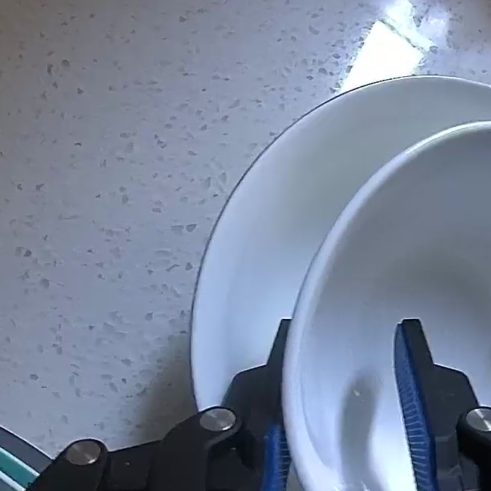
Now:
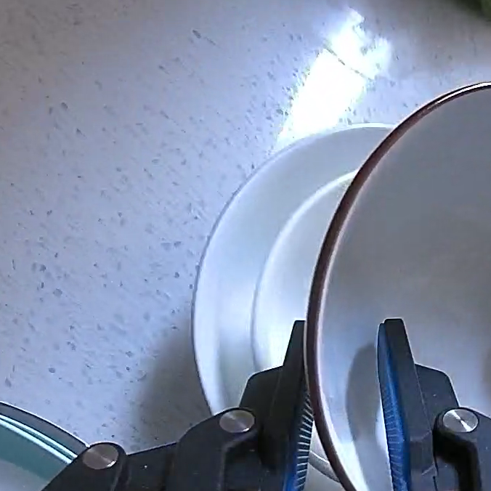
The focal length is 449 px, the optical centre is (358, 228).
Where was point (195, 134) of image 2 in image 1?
[218, 93]
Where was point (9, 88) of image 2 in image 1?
[5, 45]
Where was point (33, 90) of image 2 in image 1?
[32, 47]
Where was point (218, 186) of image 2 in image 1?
[245, 157]
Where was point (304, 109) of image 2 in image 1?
[353, 68]
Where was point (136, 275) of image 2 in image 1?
[138, 265]
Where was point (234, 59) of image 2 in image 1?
[269, 10]
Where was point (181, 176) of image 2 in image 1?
[199, 144]
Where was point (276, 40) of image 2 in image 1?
out of view
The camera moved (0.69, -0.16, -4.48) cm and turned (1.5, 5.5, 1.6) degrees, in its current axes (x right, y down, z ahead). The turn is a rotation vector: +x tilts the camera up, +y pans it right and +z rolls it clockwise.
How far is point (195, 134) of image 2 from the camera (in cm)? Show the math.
Same point in image 1: (218, 93)
Lens distortion: too large to triangulate
Estimated depth ~ 21.7 cm
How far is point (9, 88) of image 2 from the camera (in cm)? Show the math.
Same point in image 1: (5, 45)
Lens distortion: too large to triangulate
Estimated depth ~ 18.1 cm
